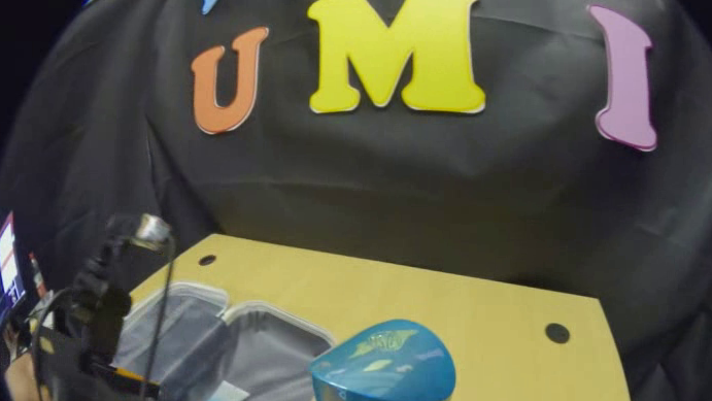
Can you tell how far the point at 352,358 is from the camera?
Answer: 8.7 centimetres.
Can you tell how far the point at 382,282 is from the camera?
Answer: 65.7 centimetres.
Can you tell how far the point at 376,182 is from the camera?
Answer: 70.6 centimetres.
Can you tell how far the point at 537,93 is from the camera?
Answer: 53.0 centimetres.
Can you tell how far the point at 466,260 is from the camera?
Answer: 69.6 centimetres.
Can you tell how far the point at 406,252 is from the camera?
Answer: 73.9 centimetres.
